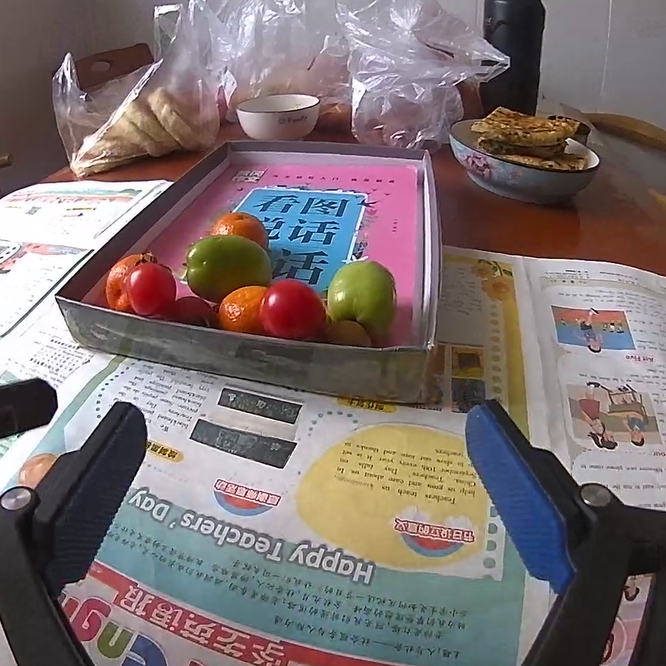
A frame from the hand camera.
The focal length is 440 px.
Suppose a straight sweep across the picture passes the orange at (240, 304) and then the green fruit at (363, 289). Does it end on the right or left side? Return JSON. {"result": "right"}
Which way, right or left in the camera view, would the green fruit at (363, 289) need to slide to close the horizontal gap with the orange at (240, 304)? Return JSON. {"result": "left"}
